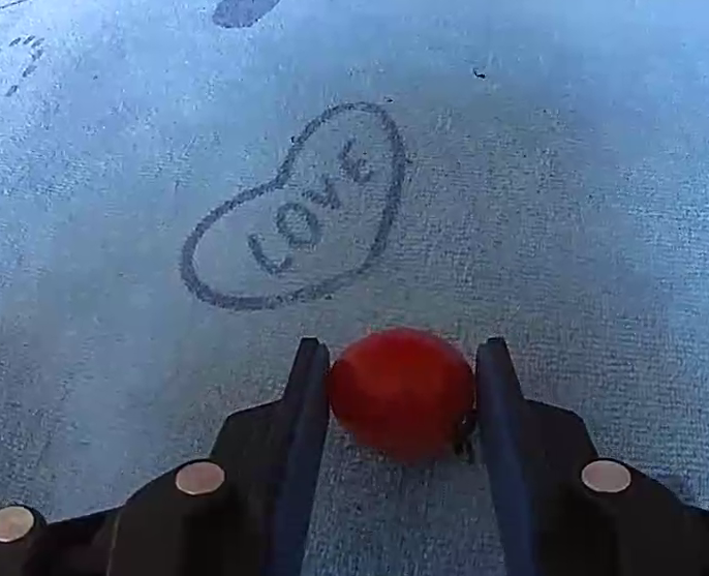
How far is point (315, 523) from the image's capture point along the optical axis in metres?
0.130

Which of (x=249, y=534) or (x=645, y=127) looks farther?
(x=645, y=127)

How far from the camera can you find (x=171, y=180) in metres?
0.198

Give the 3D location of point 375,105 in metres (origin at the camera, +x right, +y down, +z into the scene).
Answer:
(0.007, -0.059, 0.201)

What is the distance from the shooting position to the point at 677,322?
0.138 meters

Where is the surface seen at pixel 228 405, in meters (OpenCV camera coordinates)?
(-0.030, 0.029, 0.150)

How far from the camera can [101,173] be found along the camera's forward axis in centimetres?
20.7

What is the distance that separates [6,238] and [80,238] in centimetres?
3.3

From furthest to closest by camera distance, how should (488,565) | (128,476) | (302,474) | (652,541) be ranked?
(128,476)
(488,565)
(302,474)
(652,541)

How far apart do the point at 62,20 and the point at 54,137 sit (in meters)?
0.097

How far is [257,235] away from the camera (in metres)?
0.179

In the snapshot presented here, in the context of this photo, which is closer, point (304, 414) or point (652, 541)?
point (652, 541)

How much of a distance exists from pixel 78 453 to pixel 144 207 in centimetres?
8.1

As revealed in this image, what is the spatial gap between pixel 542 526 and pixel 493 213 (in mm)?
105

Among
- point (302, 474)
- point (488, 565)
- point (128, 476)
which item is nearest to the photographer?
point (302, 474)

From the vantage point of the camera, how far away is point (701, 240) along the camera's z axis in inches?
5.85

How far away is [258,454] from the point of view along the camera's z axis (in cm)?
9.2

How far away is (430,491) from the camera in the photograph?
13.0 cm

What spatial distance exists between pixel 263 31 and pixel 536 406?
19.6 cm

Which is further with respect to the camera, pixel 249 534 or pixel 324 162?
pixel 324 162

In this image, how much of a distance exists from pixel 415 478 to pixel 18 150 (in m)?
0.193

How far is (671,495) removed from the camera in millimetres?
75

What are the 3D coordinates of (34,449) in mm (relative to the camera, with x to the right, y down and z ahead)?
(-85, 45, 151)
